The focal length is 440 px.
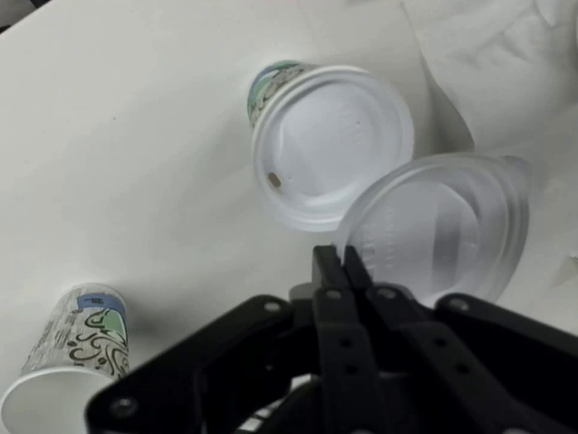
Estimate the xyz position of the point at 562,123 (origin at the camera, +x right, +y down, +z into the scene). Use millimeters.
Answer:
(246, -85, 420)

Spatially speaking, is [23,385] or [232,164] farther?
[232,164]

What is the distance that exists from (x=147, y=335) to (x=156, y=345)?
1.6 centimetres

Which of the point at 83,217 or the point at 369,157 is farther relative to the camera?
the point at 83,217

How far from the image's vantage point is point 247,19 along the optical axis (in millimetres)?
312

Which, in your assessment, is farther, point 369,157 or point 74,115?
point 74,115

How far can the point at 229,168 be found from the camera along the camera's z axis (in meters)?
0.363

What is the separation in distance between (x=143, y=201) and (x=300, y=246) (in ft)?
0.492

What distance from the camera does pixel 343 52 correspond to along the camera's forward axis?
1.115ft

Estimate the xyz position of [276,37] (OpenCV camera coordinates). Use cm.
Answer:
(-1.0, -13.0, 32.2)

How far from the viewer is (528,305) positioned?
535 mm

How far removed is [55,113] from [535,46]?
38.0cm

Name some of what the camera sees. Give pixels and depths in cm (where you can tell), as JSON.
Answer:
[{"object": "translucent cup lid", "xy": [448, 235]}, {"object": "white lid", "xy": [339, 145], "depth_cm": 25.8}]

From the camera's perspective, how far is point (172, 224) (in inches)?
14.76

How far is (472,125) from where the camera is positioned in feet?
1.304

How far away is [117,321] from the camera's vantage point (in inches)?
13.43

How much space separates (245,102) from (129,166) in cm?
10.4

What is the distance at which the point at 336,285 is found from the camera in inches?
5.33
